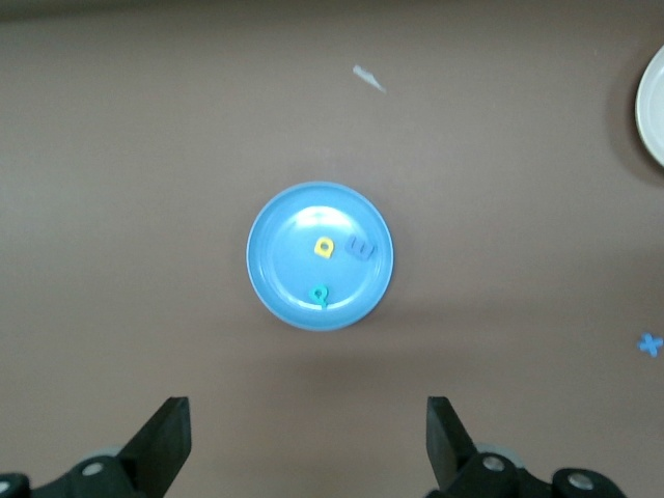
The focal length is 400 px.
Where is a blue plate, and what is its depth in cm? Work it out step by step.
Pixel: (319, 246)
Endpoints: (320, 183), (320, 330)
Span in pixels = 330 − 183 = 147 px
Actual span ≈ 19.8 cm
Distance = focal length × actual span / span in pixels = 400 × 19.8 / 147 = 53.9 cm
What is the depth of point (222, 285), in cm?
57.3
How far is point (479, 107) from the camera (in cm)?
53.1
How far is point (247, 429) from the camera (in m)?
0.585
